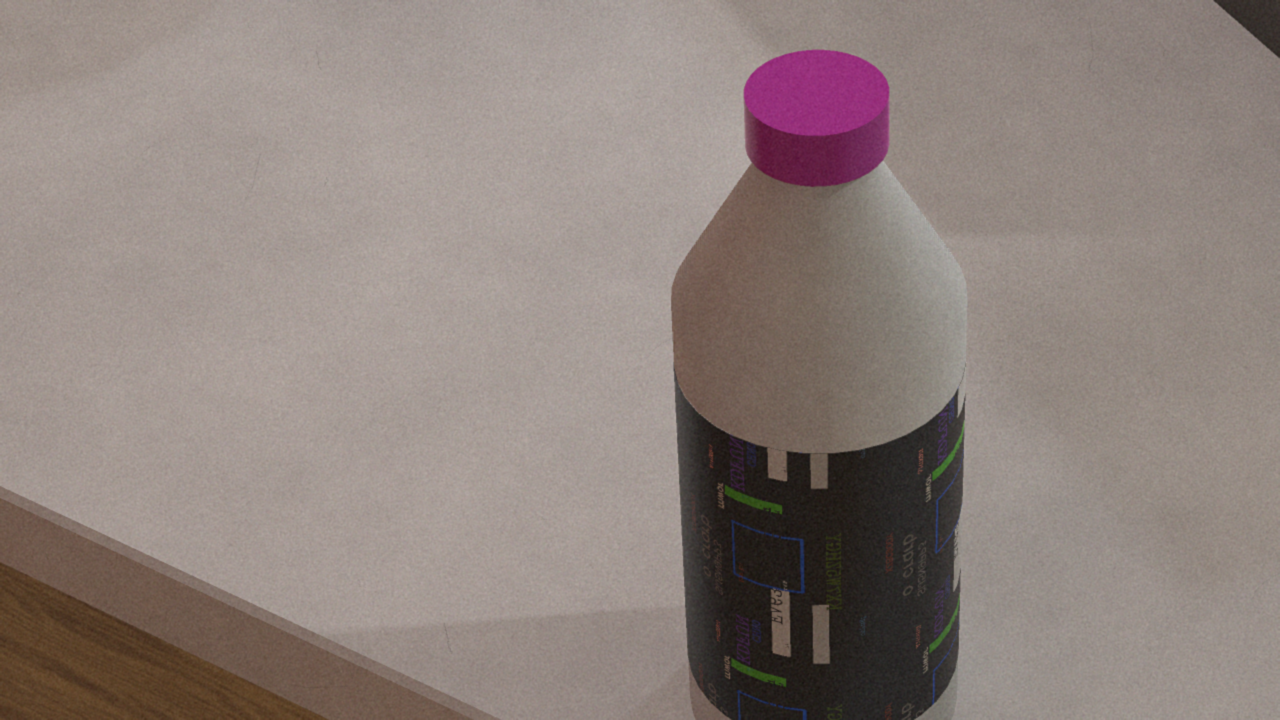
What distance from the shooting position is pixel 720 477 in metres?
0.725

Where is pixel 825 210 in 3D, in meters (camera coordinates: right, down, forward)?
(0.038, -0.031, 0.689)

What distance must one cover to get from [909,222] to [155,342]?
11.10 inches

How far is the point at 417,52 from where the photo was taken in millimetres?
1009

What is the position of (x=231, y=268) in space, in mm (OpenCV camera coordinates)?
(-114, -26, 934)

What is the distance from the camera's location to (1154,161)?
0.952m

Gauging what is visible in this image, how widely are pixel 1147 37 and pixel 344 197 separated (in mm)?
245

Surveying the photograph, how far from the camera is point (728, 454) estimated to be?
719 millimetres

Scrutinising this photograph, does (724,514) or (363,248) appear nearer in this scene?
(724,514)

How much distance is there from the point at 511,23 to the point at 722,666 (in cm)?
31.2

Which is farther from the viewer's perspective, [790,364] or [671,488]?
[671,488]

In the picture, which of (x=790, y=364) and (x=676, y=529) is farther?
(x=676, y=529)

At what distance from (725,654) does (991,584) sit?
9.4 centimetres

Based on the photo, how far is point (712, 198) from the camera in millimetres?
948

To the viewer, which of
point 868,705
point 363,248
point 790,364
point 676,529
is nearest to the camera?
point 790,364

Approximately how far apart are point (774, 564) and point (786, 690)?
0.128 feet

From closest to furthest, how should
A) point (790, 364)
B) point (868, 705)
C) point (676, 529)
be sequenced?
point (790, 364) → point (868, 705) → point (676, 529)

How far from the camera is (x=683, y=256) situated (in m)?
0.929

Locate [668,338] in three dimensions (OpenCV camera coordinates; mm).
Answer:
(8, -6, 902)

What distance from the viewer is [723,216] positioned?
2.320 feet

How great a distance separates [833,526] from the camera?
0.722m

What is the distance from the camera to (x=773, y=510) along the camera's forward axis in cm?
72.2
